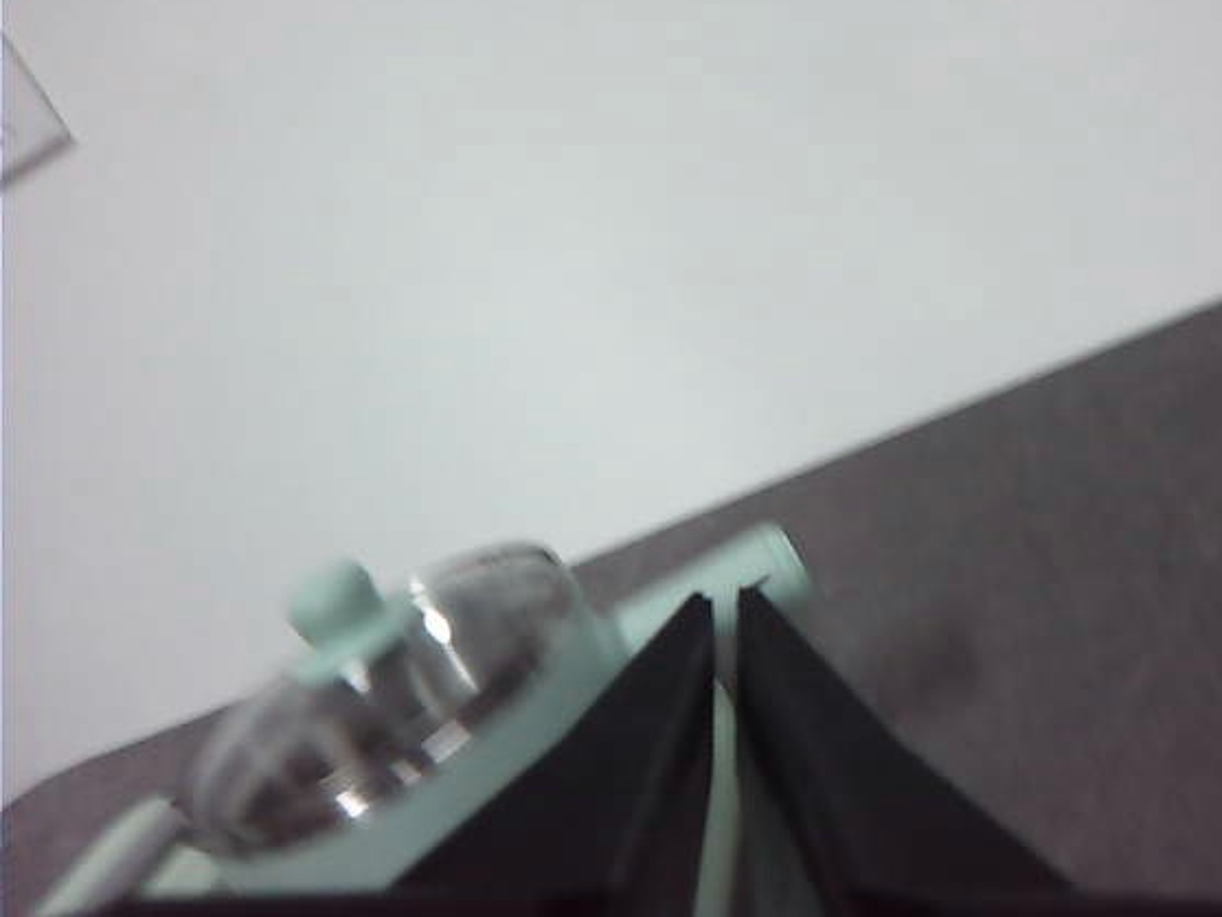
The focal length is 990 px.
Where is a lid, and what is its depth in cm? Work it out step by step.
Position in the image: (402, 674)
Edge pixels: (211, 849), (494, 549)
Apparent size = sqrt((494 - 211)**2 + (849 - 549)**2) = 412 px
True size ~ 15.1 cm
Distance from the camera = focal length * true size / apparent size = 990 * 15.1 / 412 = 36.3 cm
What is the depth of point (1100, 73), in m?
0.679
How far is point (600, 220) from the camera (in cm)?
75.2
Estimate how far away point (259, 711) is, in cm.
40.1
